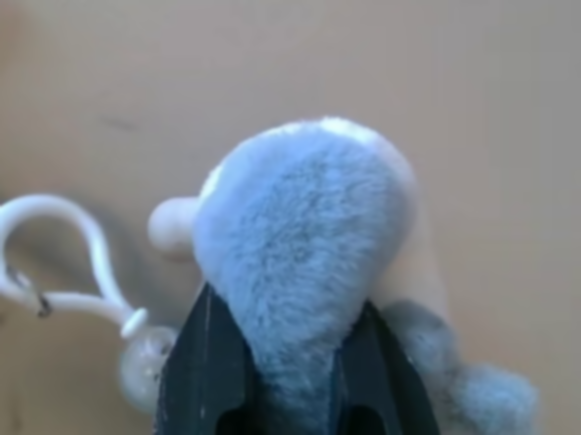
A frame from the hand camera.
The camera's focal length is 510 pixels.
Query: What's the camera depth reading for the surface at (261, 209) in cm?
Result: About 9.8 cm
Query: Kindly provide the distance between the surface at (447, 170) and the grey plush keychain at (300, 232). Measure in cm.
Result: About 9.1 cm
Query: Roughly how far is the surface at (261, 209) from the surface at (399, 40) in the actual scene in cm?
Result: About 9.4 cm
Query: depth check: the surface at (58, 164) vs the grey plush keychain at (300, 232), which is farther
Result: The surface at (58, 164)
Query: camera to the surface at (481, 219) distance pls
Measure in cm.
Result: About 17.3 cm
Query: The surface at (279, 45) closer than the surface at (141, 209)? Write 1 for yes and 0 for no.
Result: 0
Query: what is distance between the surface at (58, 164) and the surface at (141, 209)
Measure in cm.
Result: About 2.3 cm
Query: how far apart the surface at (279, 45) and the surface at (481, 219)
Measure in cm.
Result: About 8.6 cm
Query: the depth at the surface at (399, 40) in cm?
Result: About 16.5 cm
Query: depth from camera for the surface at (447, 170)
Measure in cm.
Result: About 16.9 cm
